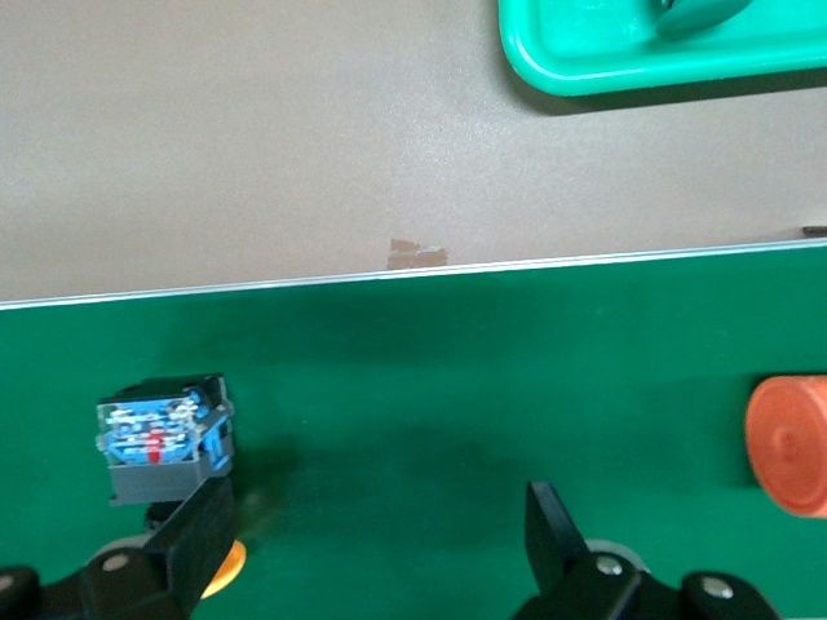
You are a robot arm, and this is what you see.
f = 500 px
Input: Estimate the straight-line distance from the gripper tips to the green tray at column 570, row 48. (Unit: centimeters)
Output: About 21.1cm.
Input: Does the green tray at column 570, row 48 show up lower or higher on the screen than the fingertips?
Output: Higher.
